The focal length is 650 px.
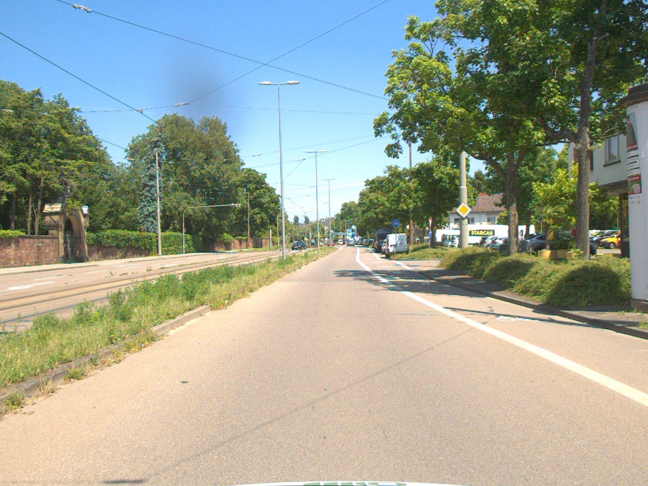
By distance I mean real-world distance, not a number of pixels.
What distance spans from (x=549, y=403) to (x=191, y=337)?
5870mm

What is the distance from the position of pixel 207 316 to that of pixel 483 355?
5.95m

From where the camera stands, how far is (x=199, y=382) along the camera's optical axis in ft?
23.3

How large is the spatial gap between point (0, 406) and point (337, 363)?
12.7ft

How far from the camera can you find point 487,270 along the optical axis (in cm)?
2277

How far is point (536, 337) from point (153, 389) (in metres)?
6.18

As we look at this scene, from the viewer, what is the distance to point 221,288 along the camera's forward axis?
1668 centimetres

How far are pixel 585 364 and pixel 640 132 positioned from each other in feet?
19.5

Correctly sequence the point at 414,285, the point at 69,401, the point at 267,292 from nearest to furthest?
the point at 69,401 → the point at 267,292 → the point at 414,285

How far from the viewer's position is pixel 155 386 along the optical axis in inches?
272

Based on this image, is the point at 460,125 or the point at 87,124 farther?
the point at 87,124

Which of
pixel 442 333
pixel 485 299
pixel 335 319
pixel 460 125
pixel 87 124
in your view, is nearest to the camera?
pixel 442 333

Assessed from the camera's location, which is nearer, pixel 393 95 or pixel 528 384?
pixel 528 384

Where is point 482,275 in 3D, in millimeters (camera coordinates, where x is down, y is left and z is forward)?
(1087, -5528, 22890)

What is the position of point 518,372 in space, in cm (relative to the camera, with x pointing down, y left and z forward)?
(144, -227, 767)

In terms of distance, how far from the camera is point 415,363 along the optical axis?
8.27 metres

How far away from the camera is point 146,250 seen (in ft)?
218

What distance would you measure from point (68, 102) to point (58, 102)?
210 cm

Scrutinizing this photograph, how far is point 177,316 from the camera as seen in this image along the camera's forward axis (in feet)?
39.3

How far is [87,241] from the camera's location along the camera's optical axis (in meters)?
51.7

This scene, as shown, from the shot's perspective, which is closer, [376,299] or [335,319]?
[335,319]

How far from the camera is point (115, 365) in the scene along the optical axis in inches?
315

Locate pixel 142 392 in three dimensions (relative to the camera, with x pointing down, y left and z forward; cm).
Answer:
(145, 185, 666)
